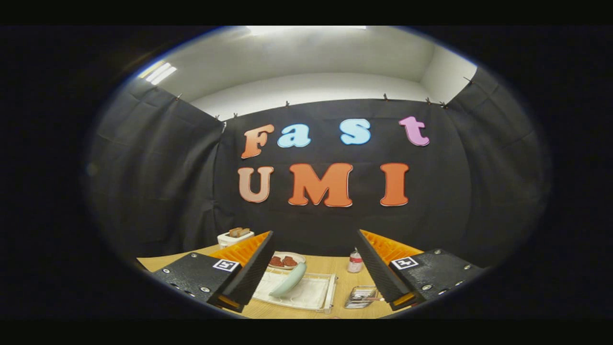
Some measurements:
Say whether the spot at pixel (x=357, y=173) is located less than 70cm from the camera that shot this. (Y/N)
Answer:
N.
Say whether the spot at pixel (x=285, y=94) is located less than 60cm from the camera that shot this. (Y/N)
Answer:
N.
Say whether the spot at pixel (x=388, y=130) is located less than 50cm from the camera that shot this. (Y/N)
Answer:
N.
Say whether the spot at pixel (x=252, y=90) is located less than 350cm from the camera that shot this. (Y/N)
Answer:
Y.
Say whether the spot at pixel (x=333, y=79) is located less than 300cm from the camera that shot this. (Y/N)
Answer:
Y.
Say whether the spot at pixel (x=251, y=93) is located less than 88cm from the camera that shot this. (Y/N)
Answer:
N.
